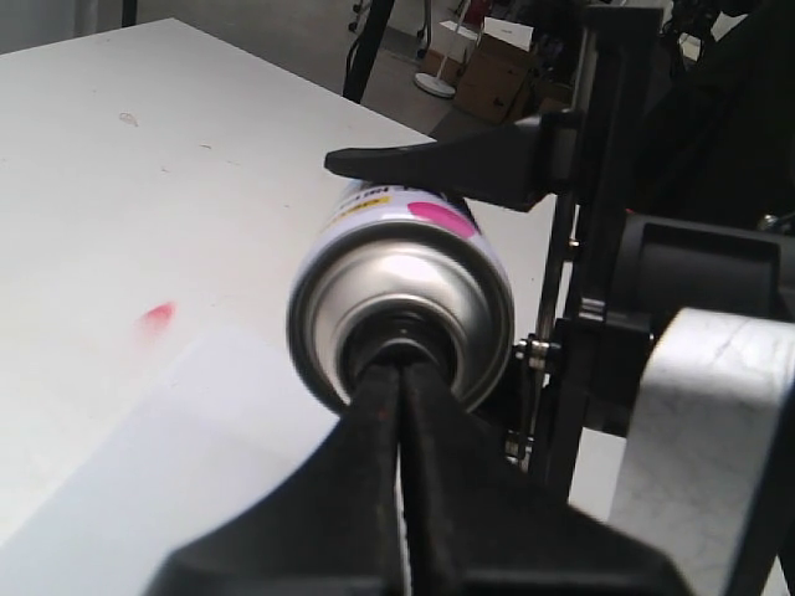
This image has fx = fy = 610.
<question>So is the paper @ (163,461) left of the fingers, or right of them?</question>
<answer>left</answer>
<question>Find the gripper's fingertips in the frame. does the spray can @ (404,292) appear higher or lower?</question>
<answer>higher</answer>
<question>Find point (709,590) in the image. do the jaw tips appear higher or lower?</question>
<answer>higher</answer>
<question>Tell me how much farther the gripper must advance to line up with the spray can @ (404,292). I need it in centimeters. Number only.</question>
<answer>3.0</answer>
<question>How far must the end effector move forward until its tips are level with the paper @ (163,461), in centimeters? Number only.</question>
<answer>14.6</answer>
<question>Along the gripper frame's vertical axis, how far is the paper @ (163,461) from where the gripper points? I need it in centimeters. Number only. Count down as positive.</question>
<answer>11.9</answer>
